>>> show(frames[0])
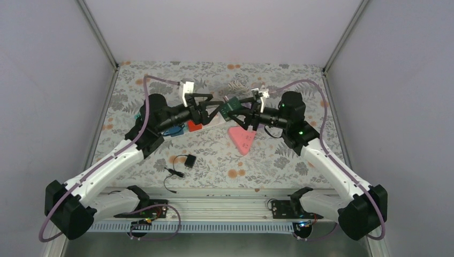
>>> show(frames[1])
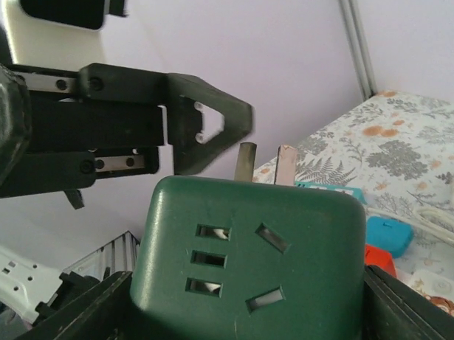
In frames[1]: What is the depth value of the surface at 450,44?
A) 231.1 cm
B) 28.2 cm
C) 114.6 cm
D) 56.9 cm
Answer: D) 56.9 cm
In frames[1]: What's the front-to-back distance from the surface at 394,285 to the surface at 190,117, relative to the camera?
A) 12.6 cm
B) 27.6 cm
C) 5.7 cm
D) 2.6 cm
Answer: A) 12.6 cm
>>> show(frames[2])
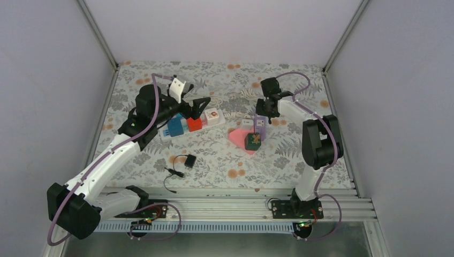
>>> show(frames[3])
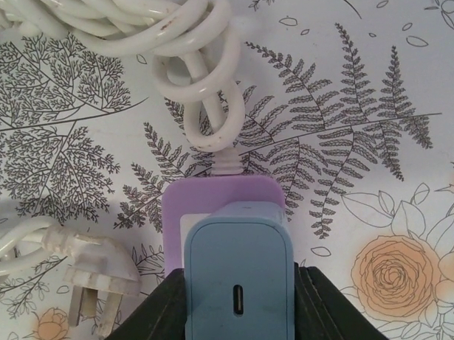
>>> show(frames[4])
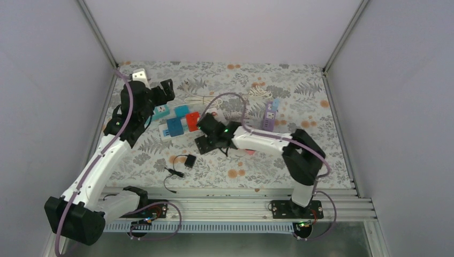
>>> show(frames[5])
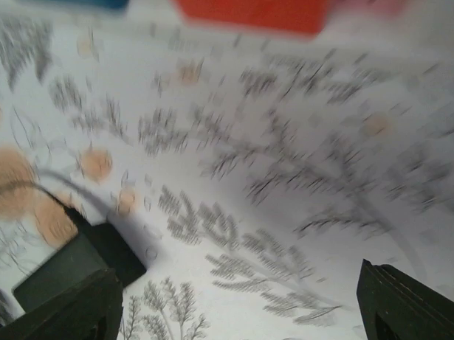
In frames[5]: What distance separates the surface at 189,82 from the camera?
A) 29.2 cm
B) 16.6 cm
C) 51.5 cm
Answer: B) 16.6 cm
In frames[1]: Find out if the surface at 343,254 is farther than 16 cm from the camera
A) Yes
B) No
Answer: B) No
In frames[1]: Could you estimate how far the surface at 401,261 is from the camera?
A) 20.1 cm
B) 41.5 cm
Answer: B) 41.5 cm
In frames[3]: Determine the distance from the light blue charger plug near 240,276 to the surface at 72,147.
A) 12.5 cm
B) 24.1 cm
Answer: A) 12.5 cm
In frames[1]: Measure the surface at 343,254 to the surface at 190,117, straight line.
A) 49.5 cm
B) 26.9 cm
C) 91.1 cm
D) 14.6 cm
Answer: D) 14.6 cm
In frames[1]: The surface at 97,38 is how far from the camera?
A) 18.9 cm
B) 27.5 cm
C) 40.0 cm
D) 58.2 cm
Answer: A) 18.9 cm
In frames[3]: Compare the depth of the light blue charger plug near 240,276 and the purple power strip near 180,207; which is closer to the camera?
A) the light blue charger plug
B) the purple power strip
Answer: A) the light blue charger plug
